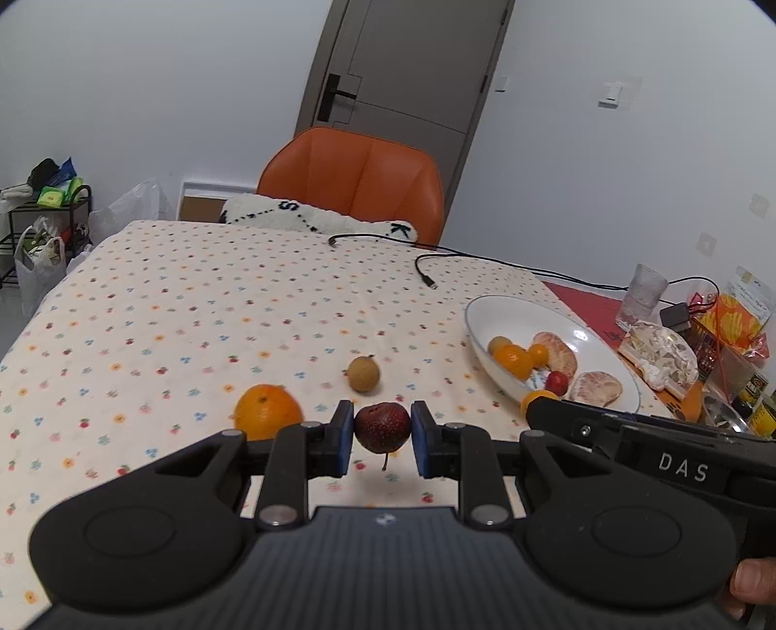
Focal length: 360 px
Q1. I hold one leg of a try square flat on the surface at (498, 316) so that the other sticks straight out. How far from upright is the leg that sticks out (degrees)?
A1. 41 deg

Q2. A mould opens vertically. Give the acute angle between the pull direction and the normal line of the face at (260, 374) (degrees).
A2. 0 deg

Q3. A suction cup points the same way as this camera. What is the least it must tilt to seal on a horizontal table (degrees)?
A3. 62 deg

